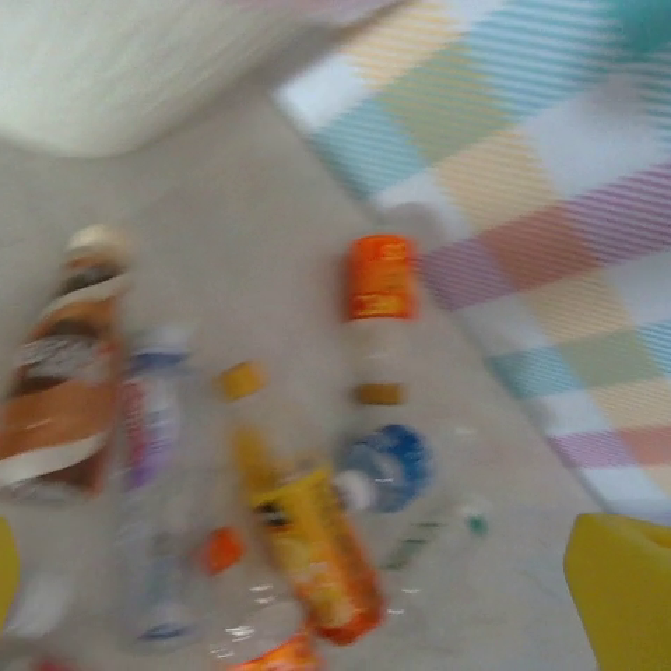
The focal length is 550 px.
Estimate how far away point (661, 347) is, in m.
0.572
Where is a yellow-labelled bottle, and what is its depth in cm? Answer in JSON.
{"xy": [326, 590], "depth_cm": 36.7}
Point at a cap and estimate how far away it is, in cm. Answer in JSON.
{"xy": [242, 380], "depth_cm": 36.7}
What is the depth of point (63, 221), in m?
0.352
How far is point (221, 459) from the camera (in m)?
0.393
